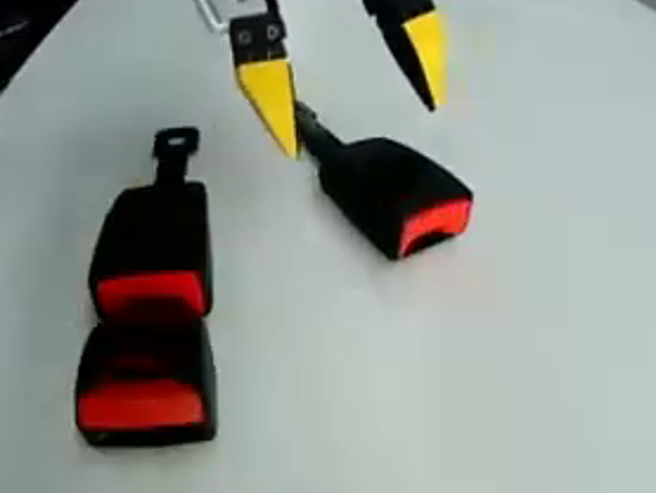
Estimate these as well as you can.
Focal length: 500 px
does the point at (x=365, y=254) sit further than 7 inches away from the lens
yes
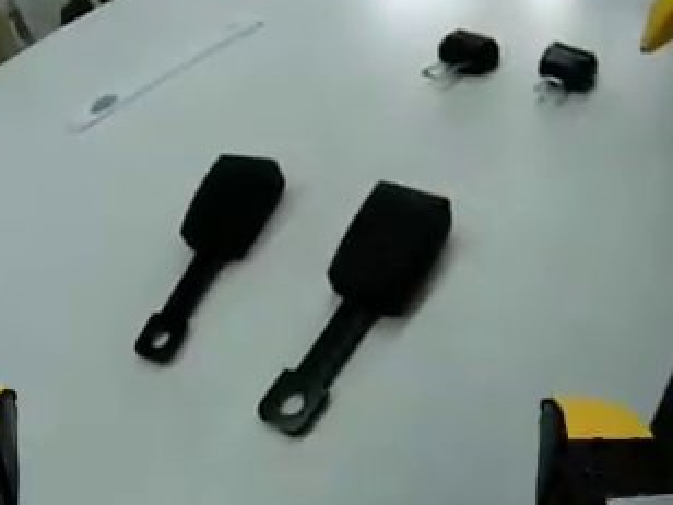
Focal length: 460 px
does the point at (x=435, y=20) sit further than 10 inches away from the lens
yes
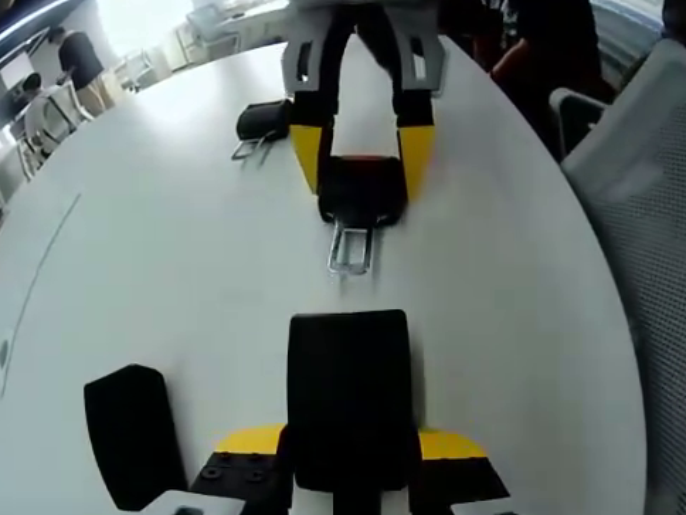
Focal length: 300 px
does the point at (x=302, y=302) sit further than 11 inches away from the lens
no
